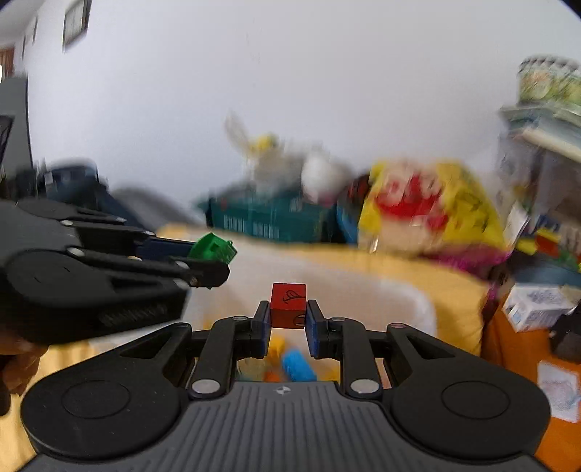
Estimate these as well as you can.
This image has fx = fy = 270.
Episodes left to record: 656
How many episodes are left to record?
There are 656 episodes left to record.
Depth reading at the red block seen at [288, 306]? No need to be exact. Say it as you would aloud.
thirteen centimetres
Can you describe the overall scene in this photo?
A black gripper is in the foreground, in front of a white bin with colorful items inside on a yellowish surface. Behind it are a teal container, a yellow and red bag and other clutter against a pale wall. Much of the background is blurry.
I need to know which is nearer the camera, the yellow-and-red bag seen at [429, 211] or the surface at [350, 32].
the yellow-and-red bag seen at [429, 211]
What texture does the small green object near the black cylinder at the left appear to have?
It has a bumpy, speckled texture.
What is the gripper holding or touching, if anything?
It appears to be holding a small dark red block between its fingertips.
Does the camera see the teal basket seen at [269, 218] at a greater distance than the point seen at [447, 287]?
yes
